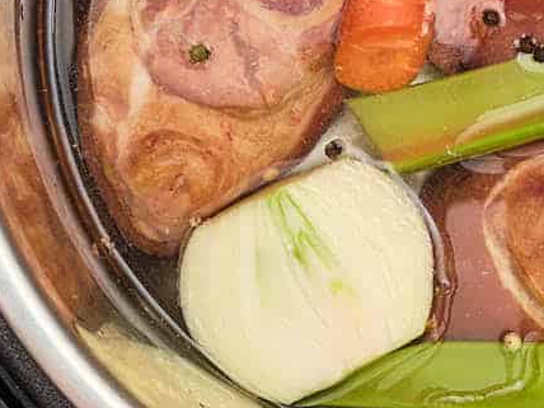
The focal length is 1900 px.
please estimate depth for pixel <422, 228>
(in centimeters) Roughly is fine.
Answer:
46 centimeters
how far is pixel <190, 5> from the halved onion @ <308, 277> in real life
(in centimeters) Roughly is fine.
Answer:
7 centimeters
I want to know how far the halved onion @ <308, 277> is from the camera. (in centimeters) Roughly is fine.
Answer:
45 centimeters
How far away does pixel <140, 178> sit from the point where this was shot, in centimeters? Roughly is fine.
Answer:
46 centimeters
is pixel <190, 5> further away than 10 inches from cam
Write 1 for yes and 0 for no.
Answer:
1
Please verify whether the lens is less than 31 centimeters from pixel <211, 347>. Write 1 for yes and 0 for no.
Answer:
0
